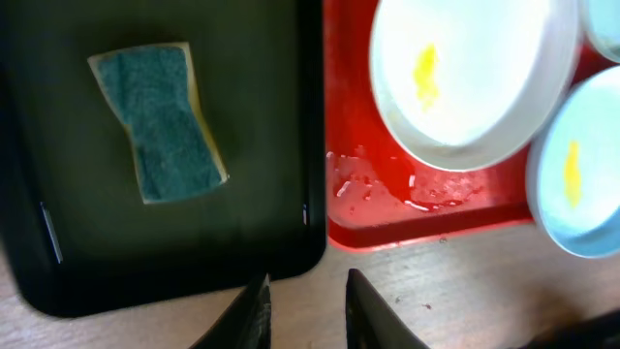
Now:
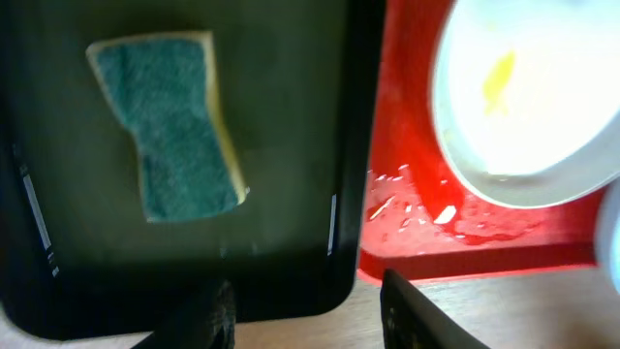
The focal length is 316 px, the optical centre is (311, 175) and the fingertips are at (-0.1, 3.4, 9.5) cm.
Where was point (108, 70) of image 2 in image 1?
[107, 74]
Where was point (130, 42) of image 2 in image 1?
[124, 51]
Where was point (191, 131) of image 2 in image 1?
[178, 122]
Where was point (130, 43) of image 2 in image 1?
[124, 51]
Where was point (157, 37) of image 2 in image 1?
[146, 46]
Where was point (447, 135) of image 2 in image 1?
[390, 115]
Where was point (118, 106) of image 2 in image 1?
[116, 104]
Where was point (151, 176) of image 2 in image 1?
[146, 164]
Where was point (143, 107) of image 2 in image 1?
[138, 103]
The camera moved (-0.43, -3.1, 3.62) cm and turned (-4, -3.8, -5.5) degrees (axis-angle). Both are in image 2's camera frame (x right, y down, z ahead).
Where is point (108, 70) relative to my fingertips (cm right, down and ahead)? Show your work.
Match in image 1: (107, 74)
Lens distortion: small
With the camera's turn undone = (107, 74) rotated by (4, 3.8, 5.5) degrees = (142, 35)
Disparity in y = 35 − 70 = -35 px
Pixels from centre = 35 − 175 = -140 px
Depth = (focal length × move down − pixels from centre × move ahead) / disparity = (316 × (-3.1) − (-140) × 3.62) / (-35) = (-979.6 − (-506.8)) / (-35) = -472.8 / (-35) = 13.5 cm
Right of the camera = (x − centre x) × depth / focal length = (108 − 311) × 13.5 / 316 = -8.7 cm
Down from the camera = (y − centre y) × depth / focal length = (70 − 175) × 13.5 / 316 = -4.5 cm
Offset = (right, down, depth) − fingertips = (-8.7, -4.5, 13.5) − (-0.1, 3.4, 9.5) = (-8.6, -7.9, 4.0) cm
Between the fingers? no
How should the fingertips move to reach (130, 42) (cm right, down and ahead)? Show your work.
Match in image 1: (124, 51)
Lens distortion: small
With the camera's turn undone = (124, 51) rotated by (4, 3.8, 5.5) degrees = (159, 13)
Disparity in x = 159 − 130 = 29 px
Pixels from centre = 159 − 311 = -152 px
Depth = (focal length × move right − pixels from centre × move ahead) / disparity = (316 × (-0.43) − (-152) × 3.62) / 29 = (-135.88 − (-550.24)) / 29 = 414.36 / 29 = 14.3 cm
Right of the camera = (x − centre x) × depth / focal length = (130 − 311) × 14.3 / 316 = -8.2 cm
Down from the camera = (y − centre y) × depth / focal length = (42 − 175) × 14.3 / 316 = -6.0 cm
Offset = (right, down, depth) − fingertips = (-8.2, -6.0, 14.3) − (-0.1, 3.4, 9.5) = (-8.1, -9.4, 4.8) cm
Between the fingers? no
